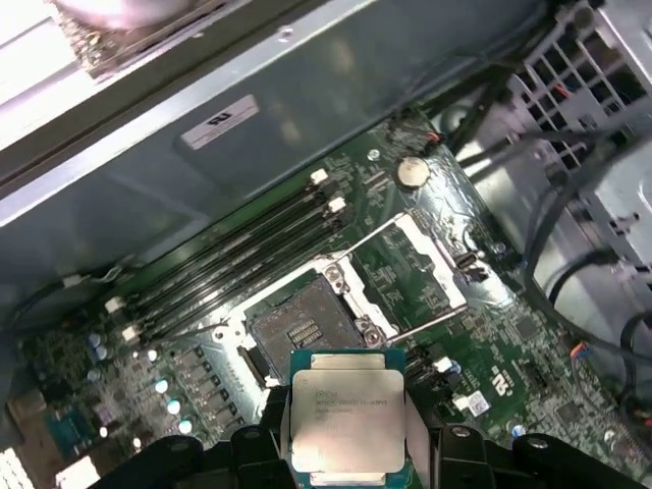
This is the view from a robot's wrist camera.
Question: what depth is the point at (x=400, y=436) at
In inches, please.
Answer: Its depth is about 6.0 in.

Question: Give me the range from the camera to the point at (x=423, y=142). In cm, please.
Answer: 26.6 cm from the camera.

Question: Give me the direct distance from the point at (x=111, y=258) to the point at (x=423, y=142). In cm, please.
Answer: It's about 20.4 cm.

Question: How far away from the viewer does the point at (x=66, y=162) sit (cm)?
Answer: About 11.4 cm from the camera.

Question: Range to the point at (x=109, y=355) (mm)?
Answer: About 256 mm.

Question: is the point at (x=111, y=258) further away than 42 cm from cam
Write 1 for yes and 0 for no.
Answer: 0

